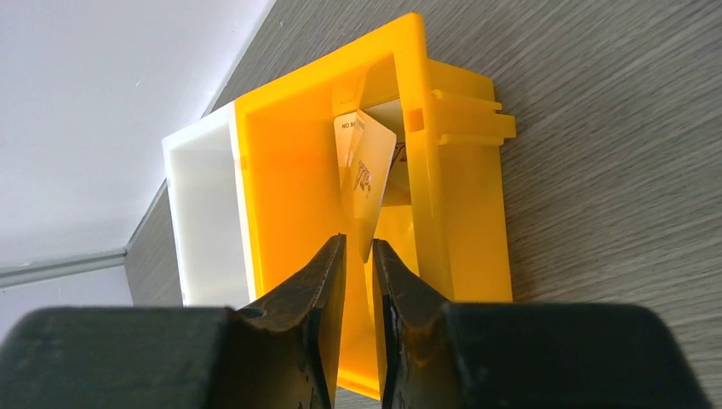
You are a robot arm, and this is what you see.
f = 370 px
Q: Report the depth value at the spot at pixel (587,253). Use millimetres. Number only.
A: 159
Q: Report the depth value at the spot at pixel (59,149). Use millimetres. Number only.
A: 401
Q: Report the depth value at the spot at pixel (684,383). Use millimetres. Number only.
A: 30
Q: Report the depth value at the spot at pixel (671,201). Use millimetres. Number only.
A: 138
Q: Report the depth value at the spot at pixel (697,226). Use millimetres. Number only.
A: 134
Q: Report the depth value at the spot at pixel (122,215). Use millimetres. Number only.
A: 619
